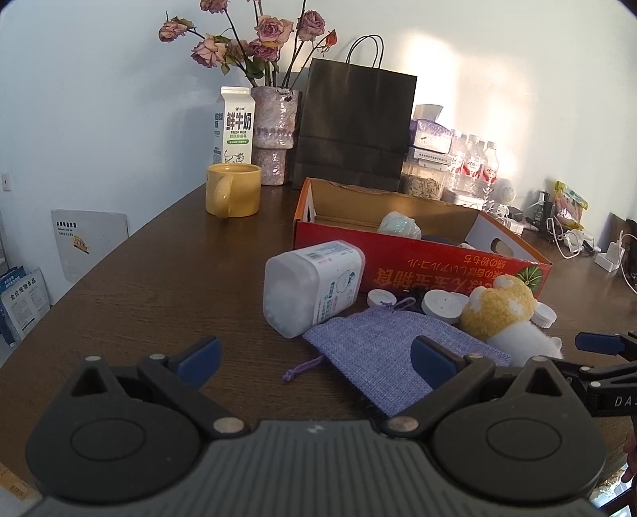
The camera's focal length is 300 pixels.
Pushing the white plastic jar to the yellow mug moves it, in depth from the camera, farther
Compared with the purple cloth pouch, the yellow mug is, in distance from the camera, farther.
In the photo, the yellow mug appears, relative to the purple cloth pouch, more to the left.
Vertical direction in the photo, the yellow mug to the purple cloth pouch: down.
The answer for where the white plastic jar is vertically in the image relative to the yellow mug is down.
